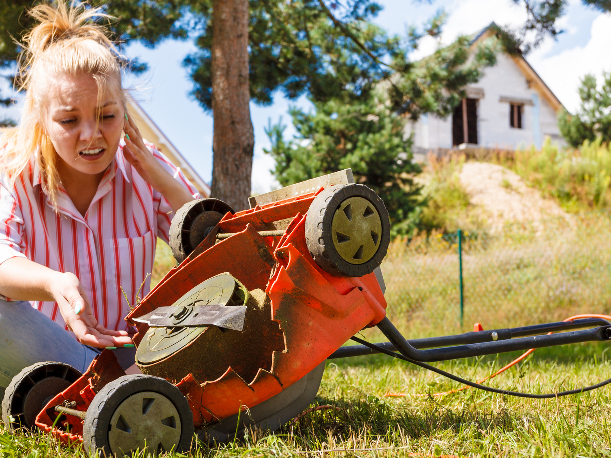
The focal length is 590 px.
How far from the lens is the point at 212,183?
4759 millimetres

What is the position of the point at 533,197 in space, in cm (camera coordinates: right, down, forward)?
(583, -82, 1515)

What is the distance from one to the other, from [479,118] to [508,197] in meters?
6.67

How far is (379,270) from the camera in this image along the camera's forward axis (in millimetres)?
1823

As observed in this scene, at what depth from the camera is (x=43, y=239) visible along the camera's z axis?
2.12 meters

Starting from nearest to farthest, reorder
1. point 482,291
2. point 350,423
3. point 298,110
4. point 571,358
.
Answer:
point 350,423 → point 571,358 → point 482,291 → point 298,110

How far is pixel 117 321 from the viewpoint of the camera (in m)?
2.22

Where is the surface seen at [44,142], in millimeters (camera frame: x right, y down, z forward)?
(-921, -305, 2083)

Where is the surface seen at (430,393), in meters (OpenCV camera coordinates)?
(0.49, 0.65, 2.32)

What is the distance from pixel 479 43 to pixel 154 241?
20.0 feet

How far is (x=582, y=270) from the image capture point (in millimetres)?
7061

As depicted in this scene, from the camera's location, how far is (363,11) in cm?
700

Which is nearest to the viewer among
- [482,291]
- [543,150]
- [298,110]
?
[482,291]

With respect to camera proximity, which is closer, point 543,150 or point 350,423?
point 350,423

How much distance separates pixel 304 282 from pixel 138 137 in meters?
1.06

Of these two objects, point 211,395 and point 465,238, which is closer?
point 211,395

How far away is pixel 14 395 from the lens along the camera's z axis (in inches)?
68.5

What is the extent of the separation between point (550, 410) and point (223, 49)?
13.0 feet

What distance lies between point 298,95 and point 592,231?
12.7 feet

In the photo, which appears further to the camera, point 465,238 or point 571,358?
point 465,238

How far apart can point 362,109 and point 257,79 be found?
18.0 ft

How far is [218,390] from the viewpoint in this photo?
1499 millimetres

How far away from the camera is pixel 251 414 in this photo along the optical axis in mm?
1578
